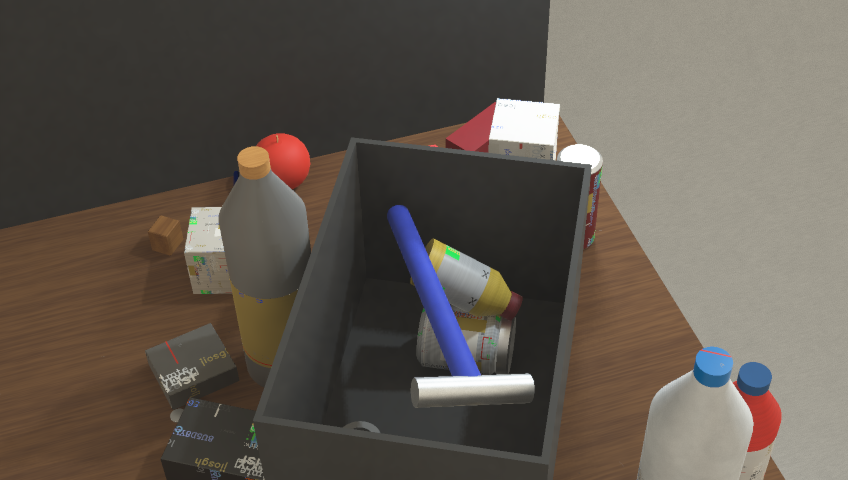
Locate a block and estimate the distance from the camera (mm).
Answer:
[165, 235], 1520 mm

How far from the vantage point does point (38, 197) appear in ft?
5.358

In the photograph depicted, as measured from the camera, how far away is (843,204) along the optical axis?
2.675 metres

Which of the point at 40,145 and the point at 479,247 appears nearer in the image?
the point at 479,247

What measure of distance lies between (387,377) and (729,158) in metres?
1.590

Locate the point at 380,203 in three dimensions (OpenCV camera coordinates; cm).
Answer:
(-4.9, -4.1, 141.2)

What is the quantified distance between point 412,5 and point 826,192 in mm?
1417

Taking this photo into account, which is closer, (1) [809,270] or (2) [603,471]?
(2) [603,471]

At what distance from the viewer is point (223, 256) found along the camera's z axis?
1.452 m

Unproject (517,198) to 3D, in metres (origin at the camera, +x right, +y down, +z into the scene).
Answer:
(0.102, -0.045, 1.367)

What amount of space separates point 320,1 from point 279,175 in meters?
0.222

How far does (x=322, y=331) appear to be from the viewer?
1.302 meters

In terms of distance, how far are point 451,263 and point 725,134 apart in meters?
1.667

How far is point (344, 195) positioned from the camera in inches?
52.26

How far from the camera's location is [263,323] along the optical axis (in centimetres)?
131.4

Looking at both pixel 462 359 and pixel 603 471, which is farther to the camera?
pixel 603 471

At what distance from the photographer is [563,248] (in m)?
1.409

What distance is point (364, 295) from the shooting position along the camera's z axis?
4.884 feet
